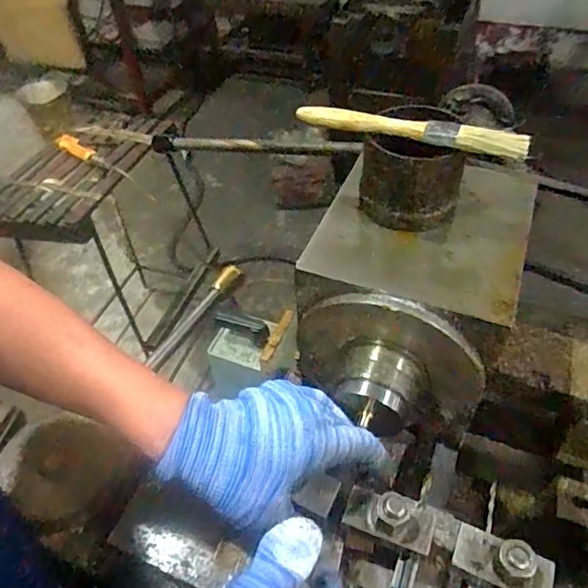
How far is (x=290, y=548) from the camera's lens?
0.824 ft

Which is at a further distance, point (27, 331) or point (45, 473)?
point (45, 473)

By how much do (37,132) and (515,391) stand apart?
262.1 centimetres

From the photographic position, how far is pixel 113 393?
305 mm

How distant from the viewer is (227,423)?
300 mm

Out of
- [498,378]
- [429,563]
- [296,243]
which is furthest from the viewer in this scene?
[296,243]

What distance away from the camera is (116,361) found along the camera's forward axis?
31.6 cm

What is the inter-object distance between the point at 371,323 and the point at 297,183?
5.608 feet

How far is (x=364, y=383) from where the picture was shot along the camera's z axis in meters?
0.363

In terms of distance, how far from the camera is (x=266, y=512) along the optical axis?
287 mm

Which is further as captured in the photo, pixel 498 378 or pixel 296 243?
pixel 296 243

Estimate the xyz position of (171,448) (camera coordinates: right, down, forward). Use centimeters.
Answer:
(-7.1, 8.9, 29.2)

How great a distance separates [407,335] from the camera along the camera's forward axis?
14.56 inches

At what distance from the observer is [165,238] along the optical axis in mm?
1880

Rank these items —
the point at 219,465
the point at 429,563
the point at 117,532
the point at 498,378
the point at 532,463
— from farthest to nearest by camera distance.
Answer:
the point at 532,463, the point at 498,378, the point at 117,532, the point at 429,563, the point at 219,465

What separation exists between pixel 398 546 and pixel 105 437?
10.31 inches

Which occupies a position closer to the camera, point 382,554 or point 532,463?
point 382,554

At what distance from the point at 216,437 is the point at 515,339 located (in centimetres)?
37.2

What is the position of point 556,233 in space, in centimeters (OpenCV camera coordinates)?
(26.8, -6.2, 51.7)

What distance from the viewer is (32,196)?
1061mm

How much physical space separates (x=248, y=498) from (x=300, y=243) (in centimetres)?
182.8

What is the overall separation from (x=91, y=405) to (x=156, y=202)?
1.645 metres

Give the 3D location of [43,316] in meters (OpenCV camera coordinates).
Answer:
(-0.156, 0.014, 0.317)
